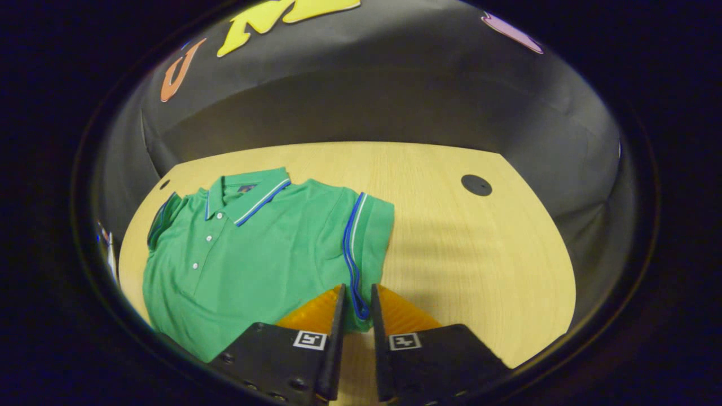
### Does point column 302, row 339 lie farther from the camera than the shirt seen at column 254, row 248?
no

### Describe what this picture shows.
A wide-angle view from a gripper shows a green polo shirt laid on a light wooden table, with dark panels behind it and large colourful letters at the top.

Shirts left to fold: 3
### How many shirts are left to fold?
There are 3 shirts left to fold.

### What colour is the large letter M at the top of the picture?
The letter M is yellow.

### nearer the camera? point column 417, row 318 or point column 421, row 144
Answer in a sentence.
Comparing point column 417, row 318 and point column 421, row 144, the smaller distance from the camera belongs to point column 417, row 318.

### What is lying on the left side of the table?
It is a short-sleeved polo shirt with a collar.

